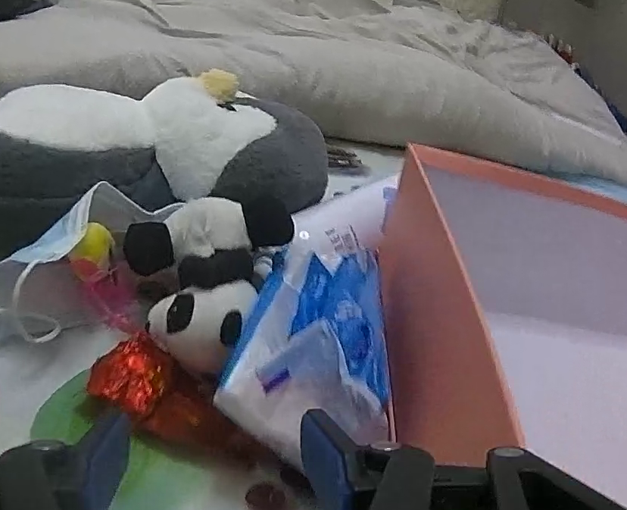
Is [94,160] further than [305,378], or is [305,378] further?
[94,160]

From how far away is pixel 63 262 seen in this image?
303mm

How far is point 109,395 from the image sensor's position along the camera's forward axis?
263 millimetres

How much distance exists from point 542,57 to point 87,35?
1.028 m

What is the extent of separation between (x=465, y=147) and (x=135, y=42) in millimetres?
434

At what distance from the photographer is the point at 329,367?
240mm

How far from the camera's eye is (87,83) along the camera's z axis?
1.841ft

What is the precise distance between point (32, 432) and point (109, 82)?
429 millimetres

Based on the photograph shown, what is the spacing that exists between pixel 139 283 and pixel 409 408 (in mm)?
181

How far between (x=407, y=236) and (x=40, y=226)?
0.224 meters

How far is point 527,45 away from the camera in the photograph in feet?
4.154

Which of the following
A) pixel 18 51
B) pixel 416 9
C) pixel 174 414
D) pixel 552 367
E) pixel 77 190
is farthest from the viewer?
pixel 416 9

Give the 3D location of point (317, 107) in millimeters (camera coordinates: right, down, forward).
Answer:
(8, -168, 629)

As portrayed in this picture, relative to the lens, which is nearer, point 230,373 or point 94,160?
point 230,373

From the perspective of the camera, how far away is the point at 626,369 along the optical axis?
0.411m

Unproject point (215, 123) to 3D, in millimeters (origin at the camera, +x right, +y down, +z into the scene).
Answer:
(-65, -91, 374)

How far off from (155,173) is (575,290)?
13.23 inches

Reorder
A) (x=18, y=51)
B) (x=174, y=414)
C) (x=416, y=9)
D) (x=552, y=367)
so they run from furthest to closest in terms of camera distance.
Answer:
(x=416, y=9)
(x=18, y=51)
(x=552, y=367)
(x=174, y=414)

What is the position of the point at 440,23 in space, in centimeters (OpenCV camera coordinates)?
(28.7, -49.5, 112.3)

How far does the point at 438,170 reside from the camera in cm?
37.3

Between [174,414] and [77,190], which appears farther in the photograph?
[77,190]

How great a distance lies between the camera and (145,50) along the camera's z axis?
0.595 m

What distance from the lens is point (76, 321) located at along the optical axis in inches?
12.64
